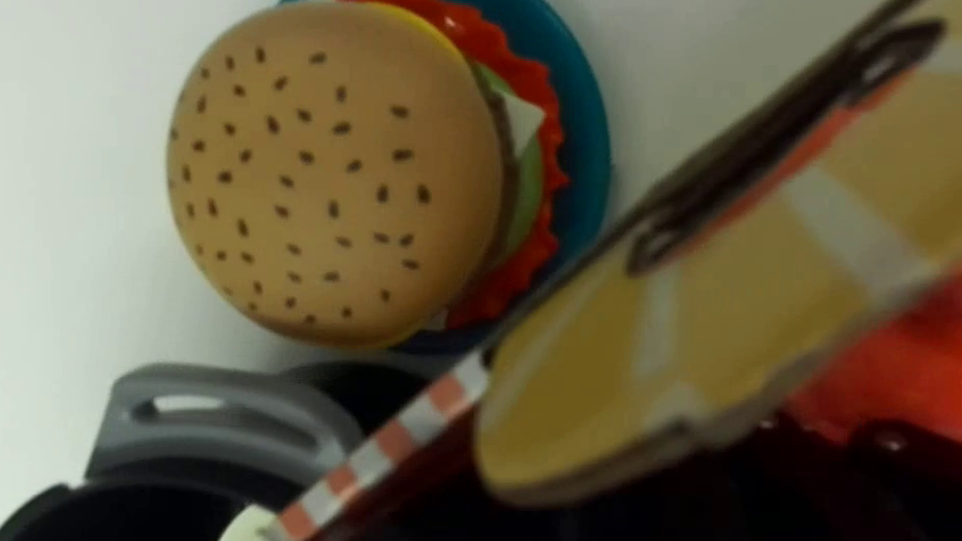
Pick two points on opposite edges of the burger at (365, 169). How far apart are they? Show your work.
Real size: about 7.7 cm
Edges: (168, 192), (557, 147)
Size in pixels = sqrt((557 - 168)^2 + (192 - 147)^2) = 392 px
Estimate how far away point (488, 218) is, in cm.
13.7
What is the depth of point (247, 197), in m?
0.131
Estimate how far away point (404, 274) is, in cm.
13.3
